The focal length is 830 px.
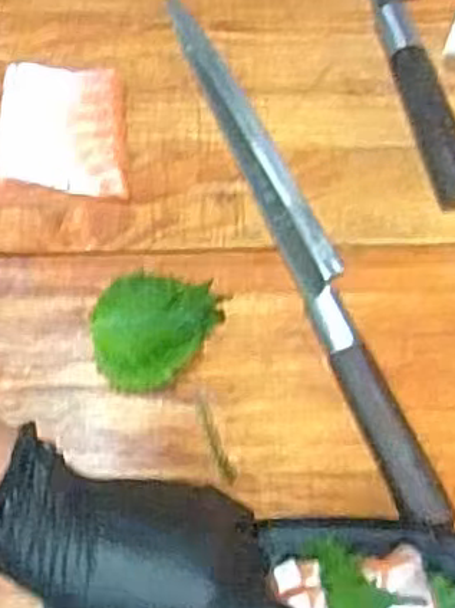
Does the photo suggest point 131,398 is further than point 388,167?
No

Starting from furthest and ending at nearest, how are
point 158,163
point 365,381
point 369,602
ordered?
point 158,163 → point 365,381 → point 369,602

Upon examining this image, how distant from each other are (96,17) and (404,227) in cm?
24.9

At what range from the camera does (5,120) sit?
0.531 meters

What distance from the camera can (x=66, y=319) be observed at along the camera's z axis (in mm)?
499

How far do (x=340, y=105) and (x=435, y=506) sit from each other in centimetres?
25.9

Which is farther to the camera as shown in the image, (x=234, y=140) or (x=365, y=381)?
(x=234, y=140)

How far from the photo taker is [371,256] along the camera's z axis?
0.522 meters

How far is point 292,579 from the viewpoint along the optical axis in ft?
1.396

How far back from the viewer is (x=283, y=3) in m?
0.572

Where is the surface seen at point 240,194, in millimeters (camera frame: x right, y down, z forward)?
(8, -69, 528)

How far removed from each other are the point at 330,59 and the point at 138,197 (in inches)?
6.32

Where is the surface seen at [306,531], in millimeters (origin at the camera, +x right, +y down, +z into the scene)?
(42, 121, 449)

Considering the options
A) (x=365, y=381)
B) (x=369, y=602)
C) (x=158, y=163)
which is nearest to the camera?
(x=369, y=602)

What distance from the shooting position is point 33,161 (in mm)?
522

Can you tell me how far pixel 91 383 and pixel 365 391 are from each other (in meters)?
0.160

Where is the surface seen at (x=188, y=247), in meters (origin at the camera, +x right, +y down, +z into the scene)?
(-0.024, -0.035, 0.515)

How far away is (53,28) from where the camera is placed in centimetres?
55.8

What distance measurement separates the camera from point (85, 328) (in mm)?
499

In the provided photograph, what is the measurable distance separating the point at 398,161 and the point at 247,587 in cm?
29.1

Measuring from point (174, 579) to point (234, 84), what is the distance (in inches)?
12.80

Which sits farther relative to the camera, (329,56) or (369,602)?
(329,56)

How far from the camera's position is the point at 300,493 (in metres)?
0.480
